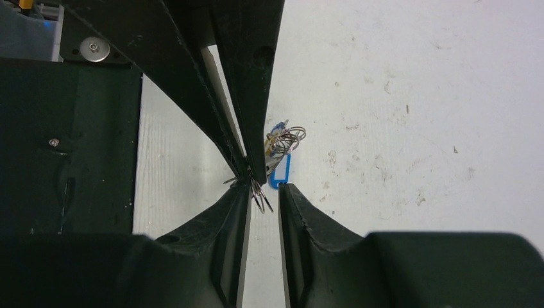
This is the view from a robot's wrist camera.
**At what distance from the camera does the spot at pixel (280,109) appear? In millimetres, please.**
344 millimetres

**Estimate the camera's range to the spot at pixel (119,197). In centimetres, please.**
28.5 centimetres

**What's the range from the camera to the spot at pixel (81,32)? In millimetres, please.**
299 millimetres

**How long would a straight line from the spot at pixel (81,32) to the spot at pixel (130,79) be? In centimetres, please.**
7.1 centimetres

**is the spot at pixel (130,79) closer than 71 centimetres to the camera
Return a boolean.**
True

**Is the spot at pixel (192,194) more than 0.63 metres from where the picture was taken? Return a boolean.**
False

